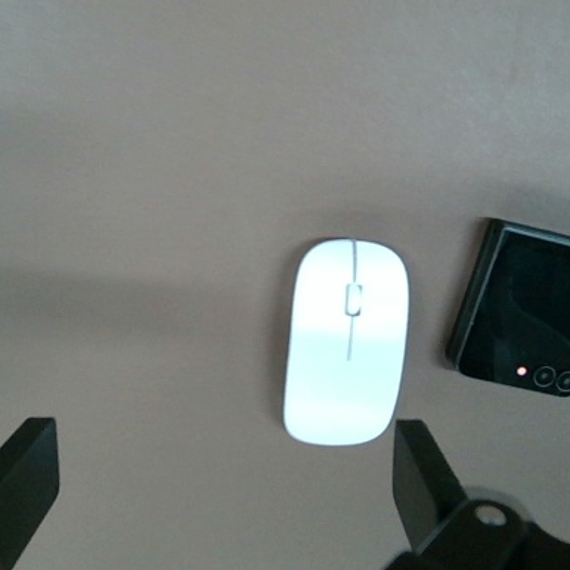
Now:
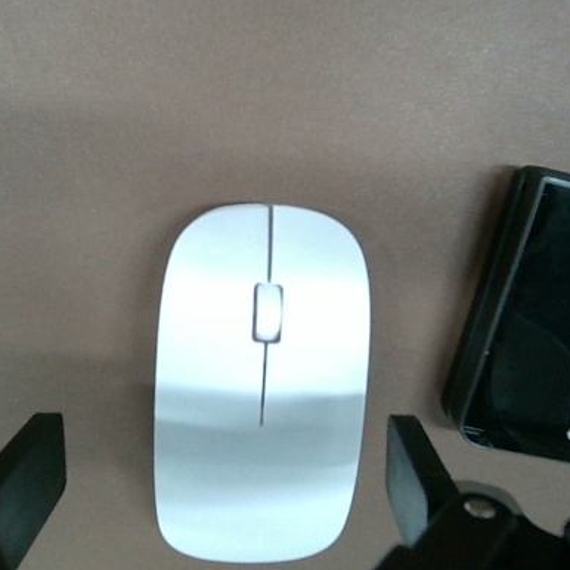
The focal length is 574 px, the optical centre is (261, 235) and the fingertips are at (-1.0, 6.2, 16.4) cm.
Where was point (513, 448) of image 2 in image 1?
[487, 378]
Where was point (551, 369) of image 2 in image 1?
[508, 333]
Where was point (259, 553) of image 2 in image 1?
[339, 439]
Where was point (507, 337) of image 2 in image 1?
[483, 314]
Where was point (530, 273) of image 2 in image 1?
[496, 279]
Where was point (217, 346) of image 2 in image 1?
[326, 315]
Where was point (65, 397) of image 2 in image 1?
[231, 339]
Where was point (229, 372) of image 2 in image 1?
[331, 331]
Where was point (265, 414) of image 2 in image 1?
[351, 355]
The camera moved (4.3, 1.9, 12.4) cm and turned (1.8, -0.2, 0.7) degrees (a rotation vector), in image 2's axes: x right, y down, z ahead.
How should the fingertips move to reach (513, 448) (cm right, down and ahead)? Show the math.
Match in image 1: (487, 378)
Lens distortion: small
Corrected for the turn = (487, 378) rotated by (-1.8, 0.2, -0.7) degrees = (493, 395)
Parallax in y = 395 - 448 = -53 px
Pixels from centre = 395 - 235 = 160 px
Depth = (focal length · move down - pixels from centre · move ahead) / parallax = (574 · 1.9 - 160 · 12.4) / (-53) = (1090.6 - 1984) / (-53) = -893.4 / (-53) = 16.9 cm
Right of the camera = (x - centre x) · depth / focal length = (513 - 261) · 16.9 / 574 = 7.4 cm
Down from the camera = (y - centre y) · depth / focal length = (448 - 235) · 16.9 / 574 = 6.3 cm
Offset = (right, down, depth) - fingertips = (7.4, 6.3, 16.9) - (-1.0, 6.2, 16.4) = (8.4, 0.1, 0.5) cm
Between the fingers? no
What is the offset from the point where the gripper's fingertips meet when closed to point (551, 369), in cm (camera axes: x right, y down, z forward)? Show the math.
Match in image 1: (508, 333)
Lens distortion: small
Corrected for the turn = (508, 333) rotated by (-1.8, 0.2, -0.7) degrees = (513, 349)
Parallax in x = 513 - 551 = -38 px
Pixels from centre = 513 - 261 = 252 px
Depth = (focal length · move right - pixels from centre · move ahead) / parallax = (574 · 4.3 - 252 · 12.4) / (-38) = (2468.2 - 3124.8) / (-38) = -656.6 / (-38) = 17.3 cm
Right of the camera = (x - centre x) · depth / focal length = (551 - 261) · 17.3 / 574 = 8.7 cm
Down from the camera = (y - centre y) · depth / focal length = (369 - 235) · 17.3 / 574 = 4.0 cm
Offset = (right, down, depth) - fingertips = (8.7, 4.0, 17.3) - (-1.0, 6.2, 16.4) = (9.7, -2.2, 0.9) cm
Between the fingers? no
